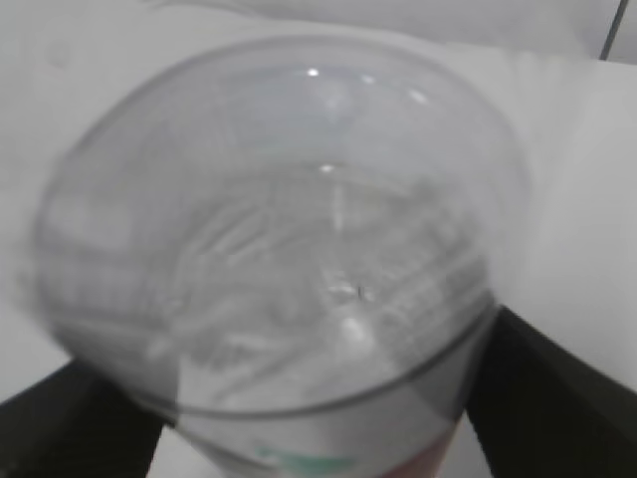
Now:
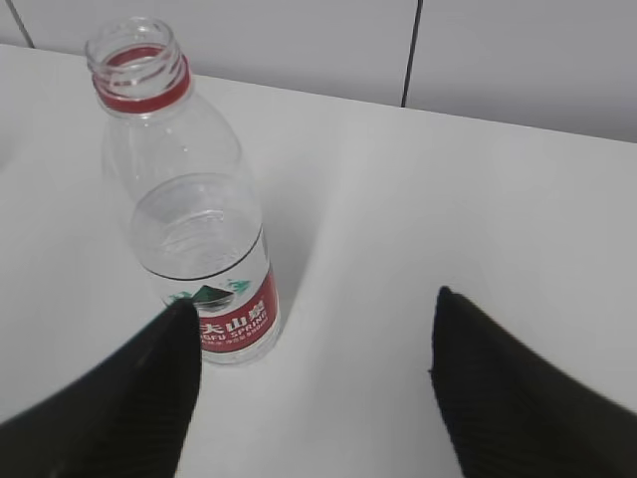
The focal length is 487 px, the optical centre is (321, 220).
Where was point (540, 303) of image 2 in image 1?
out of view
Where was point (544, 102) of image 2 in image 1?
out of view
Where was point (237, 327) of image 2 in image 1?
out of view
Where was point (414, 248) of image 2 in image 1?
out of view
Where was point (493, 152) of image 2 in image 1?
out of view
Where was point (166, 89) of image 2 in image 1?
out of view
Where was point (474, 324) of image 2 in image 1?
on the gripper
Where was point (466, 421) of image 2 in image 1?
on the gripper
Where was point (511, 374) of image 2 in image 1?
on the gripper
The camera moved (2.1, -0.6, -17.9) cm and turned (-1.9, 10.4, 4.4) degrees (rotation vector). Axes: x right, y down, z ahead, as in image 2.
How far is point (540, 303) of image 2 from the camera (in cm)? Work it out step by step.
Match in image 1: out of view, so can't triangulate
Depth by eye ~ 35.0 cm
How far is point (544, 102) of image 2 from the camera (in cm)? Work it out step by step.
Match in image 1: out of view, so can't triangulate
Depth by eye ~ 46.8 cm
